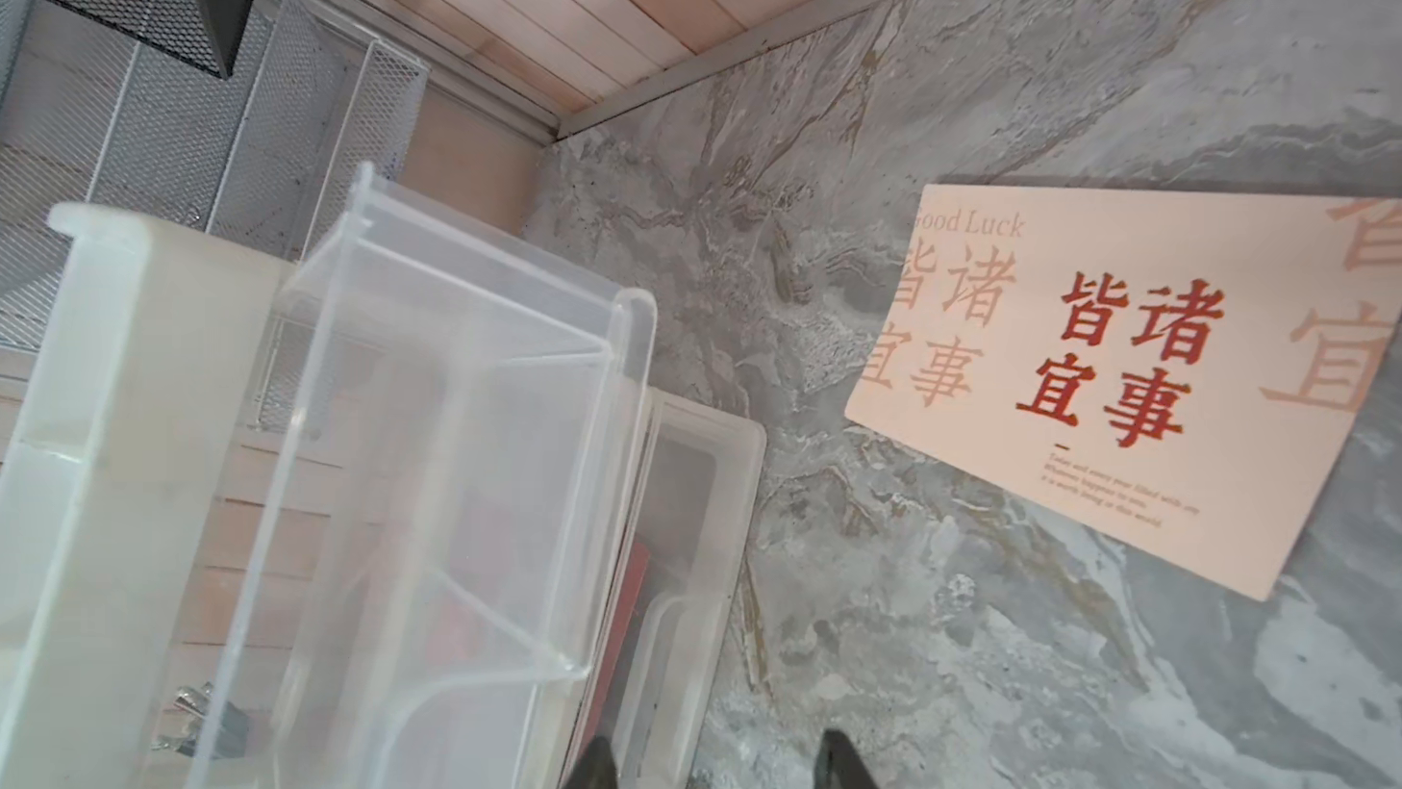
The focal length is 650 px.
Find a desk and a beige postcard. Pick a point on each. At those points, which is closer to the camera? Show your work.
Desk: at (1335, 785), depth ≈ 13.8 cm
Beige postcard: at (1133, 374), depth ≈ 18.8 cm
Comparison: 13.8 < 18.8
Answer: desk
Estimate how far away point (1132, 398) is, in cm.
18.6
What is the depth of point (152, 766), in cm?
20.0
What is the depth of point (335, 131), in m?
0.582
